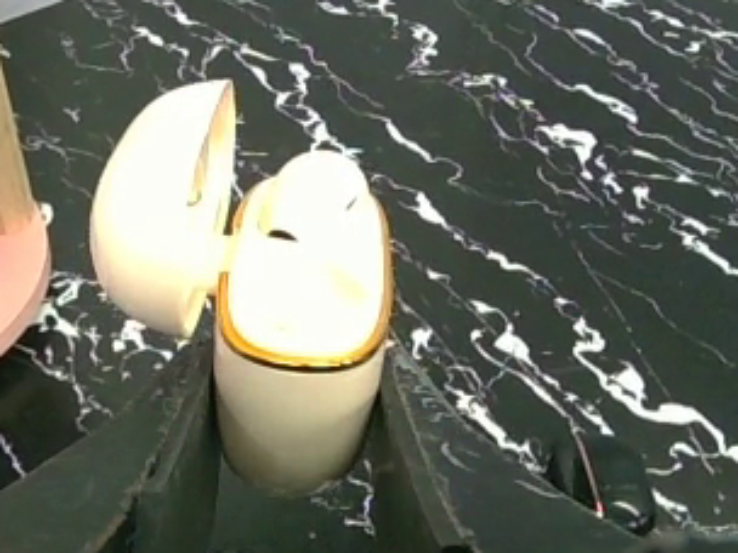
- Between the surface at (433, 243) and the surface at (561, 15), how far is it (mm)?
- 286 mm
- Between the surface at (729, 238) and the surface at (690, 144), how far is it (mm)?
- 90 mm
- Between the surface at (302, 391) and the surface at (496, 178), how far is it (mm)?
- 501 mm
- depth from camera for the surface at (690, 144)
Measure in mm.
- 641 mm
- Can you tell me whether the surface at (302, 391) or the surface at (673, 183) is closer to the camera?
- the surface at (302, 391)
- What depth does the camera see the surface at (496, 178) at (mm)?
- 603 mm
